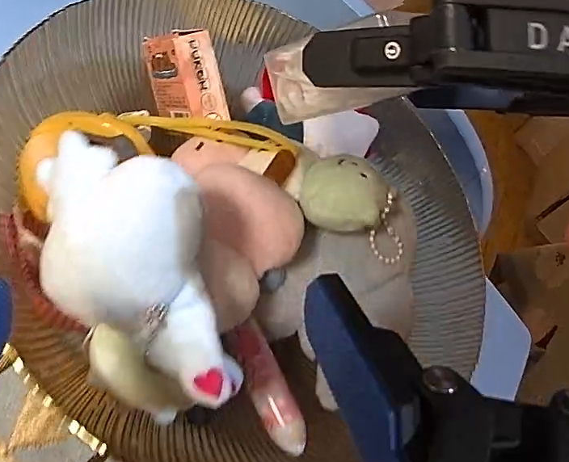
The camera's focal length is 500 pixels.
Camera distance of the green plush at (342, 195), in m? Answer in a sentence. The green plush at (342, 195) lies at roughly 0.223 m from the camera.
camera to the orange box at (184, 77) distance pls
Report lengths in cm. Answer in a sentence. Measured from the camera, the orange box at (184, 77) is 24.1 cm away.
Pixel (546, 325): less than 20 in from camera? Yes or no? No.
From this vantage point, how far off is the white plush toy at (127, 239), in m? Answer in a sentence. The white plush toy at (127, 239) has a depth from the camera of 0.151 m.
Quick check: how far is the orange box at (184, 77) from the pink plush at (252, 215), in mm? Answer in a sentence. The actual distance between the orange box at (184, 77) and the pink plush at (252, 215) is close to 86 mm.
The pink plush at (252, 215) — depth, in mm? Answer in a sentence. The pink plush at (252, 215) lies at roughly 209 mm from the camera.
